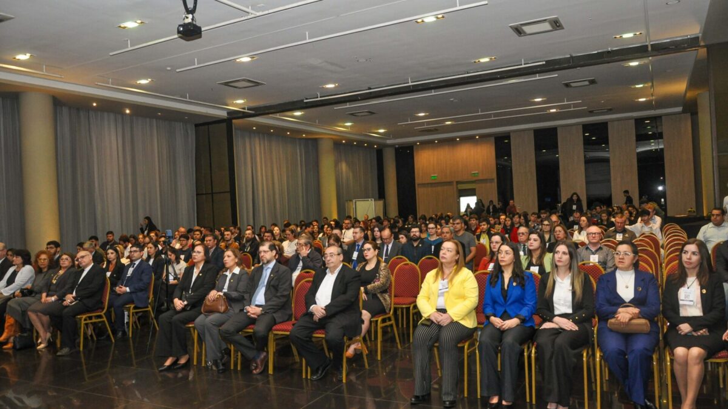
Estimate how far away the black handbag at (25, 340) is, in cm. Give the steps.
Opposite edges: (12, 342), (35, 342)
Real size ≈ 28.5 cm
Apparent size = 35 - 12 = 23 px
Focal length ≈ 570 px
Depth = focal length × real size / apparent size = 570 × 28.5 / 23 = 706.3 cm
